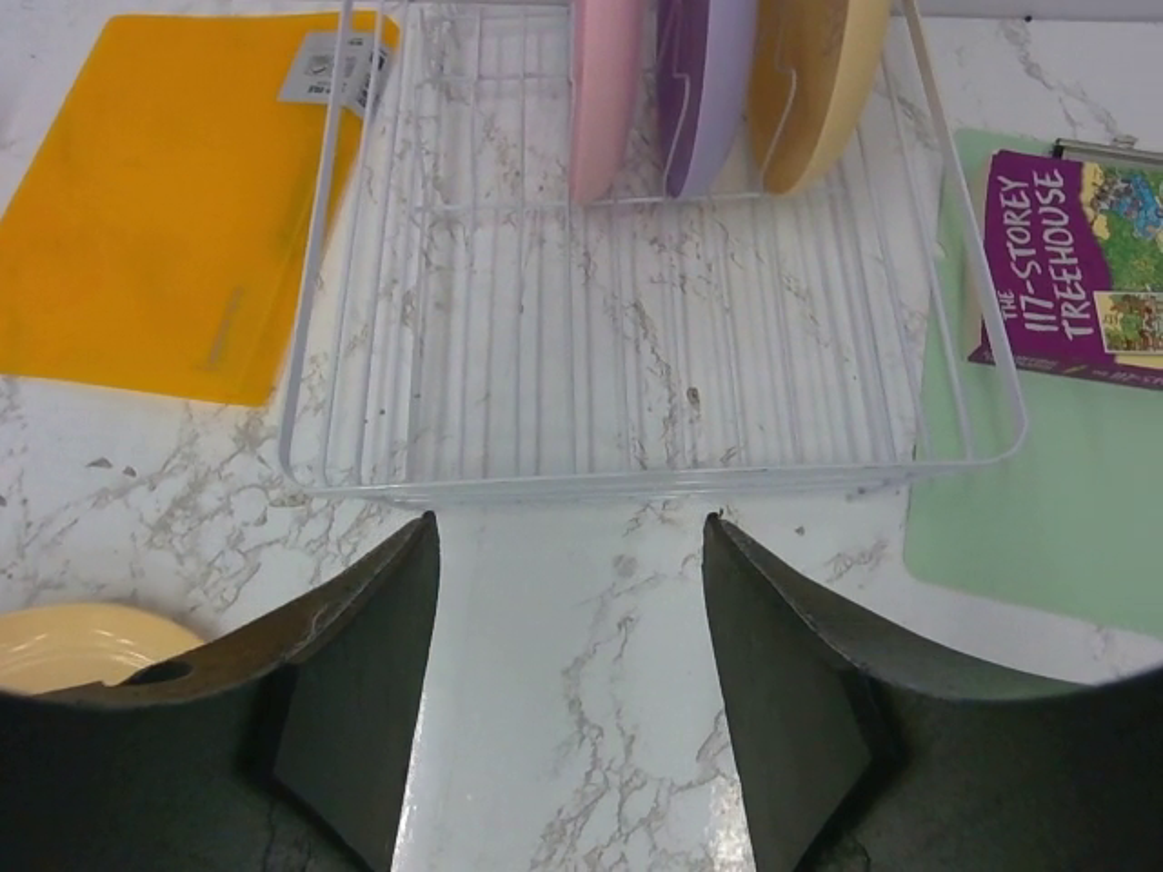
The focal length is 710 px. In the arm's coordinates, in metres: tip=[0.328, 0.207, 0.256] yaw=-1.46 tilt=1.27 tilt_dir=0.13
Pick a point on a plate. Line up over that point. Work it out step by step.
Plate: pixel (82, 644)
Going straight down, the gripper lands at: (612, 660)
Gap right in the picture ~ -0.286 m
Gap up in the picture ~ 0.011 m
Picture right, in the arm's axes = (cos(yaw), sin(yaw)) = (cos(-1.46), sin(-1.46)) = (0.111, -0.994)
Picture up, in the arm's axes = (-sin(yaw), cos(yaw)) = (0.994, 0.111)
Move = gap right * picture right + gap up * picture up = -0.286 * (0.111, -0.994) + 0.011 * (0.994, 0.111) = (-0.021, 0.286) m
Goal = tip + move = (0.328, 0.207) + (-0.021, 0.286) = (0.307, 0.493) m
Distance to move = sqrt((-0.021)**2 + 0.286**2) = 0.287 m
Lined up already (within 0.02 m)? 0.287 >= 0.02, so no
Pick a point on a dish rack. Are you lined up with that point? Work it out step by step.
Dish rack: pixel (506, 344)
Going straight down, the gripper lands at: (612, 660)
Gap right in the picture ~ -0.060 m
Gap up in the picture ~ 0.187 m
Picture right, in the arm's axes = (cos(yaw), sin(yaw)) = (cos(-1.46), sin(-1.46)) = (0.111, -0.994)
Picture up, in the arm's axes = (-sin(yaw), cos(yaw)) = (0.994, 0.111)
Move = gap right * picture right + gap up * picture up = -0.060 * (0.111, -0.994) + 0.187 * (0.994, 0.111) = (0.179, 0.080) m
Goal = tip + move = (0.328, 0.207) + (0.179, 0.080) = (0.507, 0.287) m
Distance to move = sqrt(0.179**2 + 0.080**2) = 0.196 m
Lined up (within 0.02 m)? 0.196 >= 0.02, so no
